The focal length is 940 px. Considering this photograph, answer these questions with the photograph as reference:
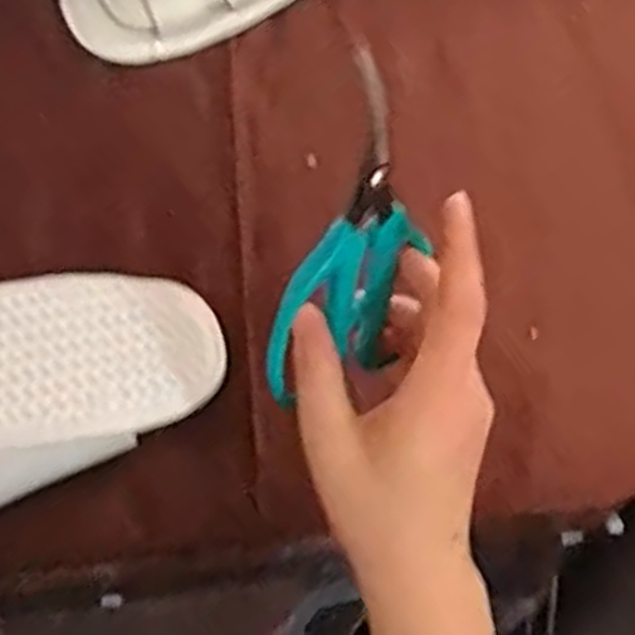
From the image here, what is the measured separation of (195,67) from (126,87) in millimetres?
53

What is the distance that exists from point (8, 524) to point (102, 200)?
221mm

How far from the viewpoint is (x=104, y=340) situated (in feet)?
1.665

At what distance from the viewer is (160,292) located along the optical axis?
1.746 feet

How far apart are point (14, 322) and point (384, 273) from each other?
23.0cm

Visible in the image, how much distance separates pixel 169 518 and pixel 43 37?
1.239 ft

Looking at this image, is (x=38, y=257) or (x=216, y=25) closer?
(x=38, y=257)

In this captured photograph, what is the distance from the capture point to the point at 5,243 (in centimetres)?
61.6

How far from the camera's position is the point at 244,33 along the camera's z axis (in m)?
0.702

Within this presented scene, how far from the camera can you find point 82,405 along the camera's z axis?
1.578 ft

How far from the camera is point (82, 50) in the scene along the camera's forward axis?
2.261ft

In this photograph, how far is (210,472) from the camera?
0.522 m

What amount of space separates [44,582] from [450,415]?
0.315 m

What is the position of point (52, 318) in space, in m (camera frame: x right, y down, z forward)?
(-0.143, 0.000, 0.523)

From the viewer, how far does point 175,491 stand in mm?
523

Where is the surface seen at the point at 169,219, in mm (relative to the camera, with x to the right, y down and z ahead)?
(-99, -66, 636)

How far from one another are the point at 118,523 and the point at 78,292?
127 mm

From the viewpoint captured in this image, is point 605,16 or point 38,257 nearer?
point 38,257

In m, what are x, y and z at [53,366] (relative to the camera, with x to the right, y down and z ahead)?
(-0.136, 0.025, 0.502)

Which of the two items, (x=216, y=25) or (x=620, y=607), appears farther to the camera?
(x=620, y=607)

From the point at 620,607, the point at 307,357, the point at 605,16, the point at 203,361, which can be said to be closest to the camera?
the point at 307,357

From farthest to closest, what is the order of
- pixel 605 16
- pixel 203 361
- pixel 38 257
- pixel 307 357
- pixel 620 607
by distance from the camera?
1. pixel 620 607
2. pixel 605 16
3. pixel 38 257
4. pixel 203 361
5. pixel 307 357

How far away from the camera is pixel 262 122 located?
2.177 ft
